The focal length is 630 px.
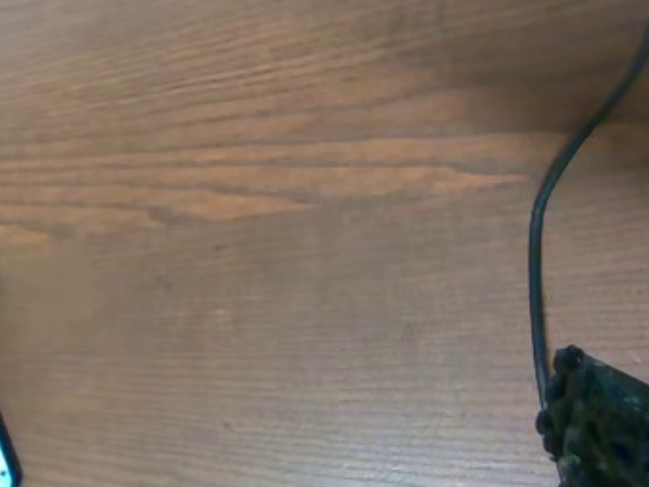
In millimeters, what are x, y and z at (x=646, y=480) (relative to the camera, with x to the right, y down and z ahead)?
(37, 28, 84)

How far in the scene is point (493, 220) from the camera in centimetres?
30.7

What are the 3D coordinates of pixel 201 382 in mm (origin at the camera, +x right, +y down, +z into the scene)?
(-68, 75, 340)

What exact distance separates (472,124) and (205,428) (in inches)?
8.18

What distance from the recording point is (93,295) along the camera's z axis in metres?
0.375

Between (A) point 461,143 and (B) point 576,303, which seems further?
(A) point 461,143

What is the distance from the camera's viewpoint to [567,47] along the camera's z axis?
31.0 centimetres

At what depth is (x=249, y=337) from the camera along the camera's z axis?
33.6cm

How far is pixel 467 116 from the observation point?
0.319 meters

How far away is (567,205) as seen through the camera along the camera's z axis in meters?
0.298

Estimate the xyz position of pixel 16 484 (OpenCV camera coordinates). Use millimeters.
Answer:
(-189, 149, 368)

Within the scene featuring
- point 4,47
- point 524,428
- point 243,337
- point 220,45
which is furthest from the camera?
point 4,47

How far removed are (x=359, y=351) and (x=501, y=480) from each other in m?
0.079

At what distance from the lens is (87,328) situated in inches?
14.62

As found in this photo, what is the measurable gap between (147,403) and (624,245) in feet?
0.817

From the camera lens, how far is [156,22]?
1.302 feet

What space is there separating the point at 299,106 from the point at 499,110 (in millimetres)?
104

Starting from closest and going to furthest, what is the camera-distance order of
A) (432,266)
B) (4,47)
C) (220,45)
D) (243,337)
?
(432,266) < (243,337) < (220,45) < (4,47)

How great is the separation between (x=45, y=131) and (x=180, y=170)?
0.124 m

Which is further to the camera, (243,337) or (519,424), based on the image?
(243,337)

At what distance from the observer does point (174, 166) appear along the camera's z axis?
1.217 ft

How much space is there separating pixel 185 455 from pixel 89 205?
0.548ft
